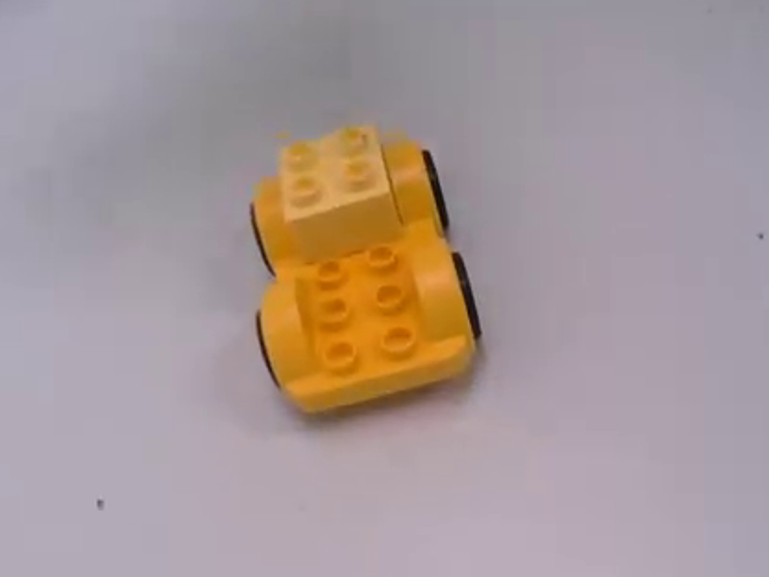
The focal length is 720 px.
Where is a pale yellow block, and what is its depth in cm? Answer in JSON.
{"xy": [335, 185], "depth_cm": 20.6}
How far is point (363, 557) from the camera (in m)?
0.18
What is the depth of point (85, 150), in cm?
31.6
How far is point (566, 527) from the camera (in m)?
0.18
